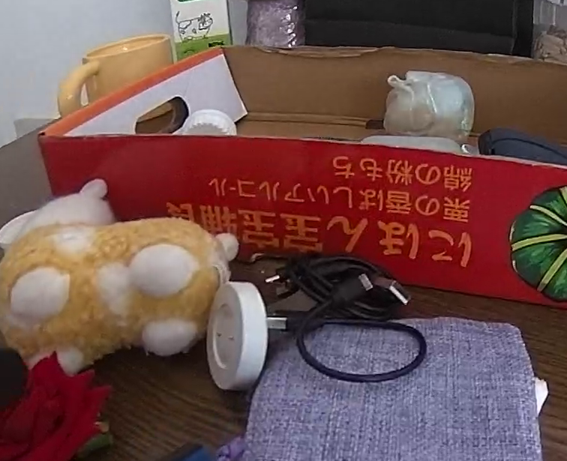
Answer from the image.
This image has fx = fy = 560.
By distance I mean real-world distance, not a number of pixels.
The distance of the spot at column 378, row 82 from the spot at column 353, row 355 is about 298 millimeters.
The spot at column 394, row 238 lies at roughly 244 millimeters from the camera.
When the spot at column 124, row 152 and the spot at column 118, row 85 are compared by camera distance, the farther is the spot at column 118, row 85.
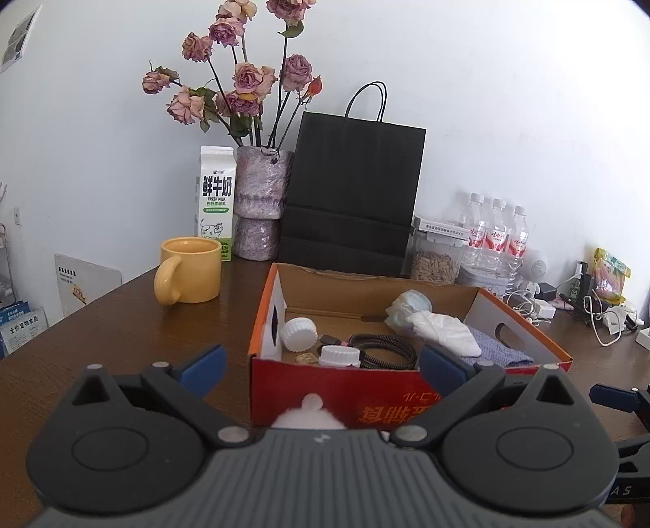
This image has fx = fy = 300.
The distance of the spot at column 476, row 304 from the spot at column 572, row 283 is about 498 millimeters.
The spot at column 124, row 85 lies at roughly 655 millimeters from the camera.
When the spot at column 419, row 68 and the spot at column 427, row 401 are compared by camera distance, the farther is the spot at column 419, row 68.
